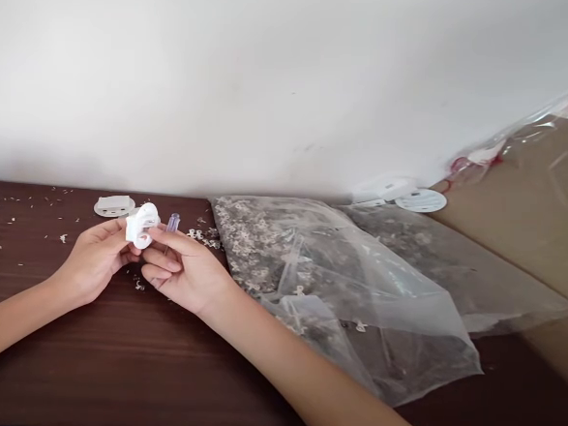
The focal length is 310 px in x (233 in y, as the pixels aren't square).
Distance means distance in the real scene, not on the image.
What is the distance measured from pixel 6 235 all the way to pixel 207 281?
309 millimetres

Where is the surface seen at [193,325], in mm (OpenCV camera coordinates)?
(-108, 182, 389)

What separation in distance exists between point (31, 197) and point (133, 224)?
11.33 inches

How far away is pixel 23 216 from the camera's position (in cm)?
38.1

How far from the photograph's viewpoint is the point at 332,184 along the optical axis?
665 millimetres

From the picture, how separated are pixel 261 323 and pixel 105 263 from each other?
0.181 m

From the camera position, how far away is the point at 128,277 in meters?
0.381

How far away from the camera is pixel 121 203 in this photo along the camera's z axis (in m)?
0.470

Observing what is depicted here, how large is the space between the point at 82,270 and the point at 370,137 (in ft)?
1.661

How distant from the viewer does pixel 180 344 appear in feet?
1.161

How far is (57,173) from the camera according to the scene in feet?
1.448

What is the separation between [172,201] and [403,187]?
42.5 centimetres

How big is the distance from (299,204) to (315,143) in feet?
0.442

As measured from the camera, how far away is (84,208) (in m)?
0.446

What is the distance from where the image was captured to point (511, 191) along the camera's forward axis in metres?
0.660

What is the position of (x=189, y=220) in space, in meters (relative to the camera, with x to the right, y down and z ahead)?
(-0.154, 0.021, 0.524)

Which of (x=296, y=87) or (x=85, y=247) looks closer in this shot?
(x=85, y=247)

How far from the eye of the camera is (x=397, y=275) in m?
0.460

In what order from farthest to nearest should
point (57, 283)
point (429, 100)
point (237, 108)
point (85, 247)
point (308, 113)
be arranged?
point (429, 100) → point (308, 113) → point (237, 108) → point (85, 247) → point (57, 283)

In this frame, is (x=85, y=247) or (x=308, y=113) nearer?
(x=85, y=247)

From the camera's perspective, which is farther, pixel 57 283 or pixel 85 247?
pixel 85 247

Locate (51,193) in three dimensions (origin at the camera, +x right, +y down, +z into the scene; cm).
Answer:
(-39.2, -3.6, 44.2)

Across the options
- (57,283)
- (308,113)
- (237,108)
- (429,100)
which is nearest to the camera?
(57,283)
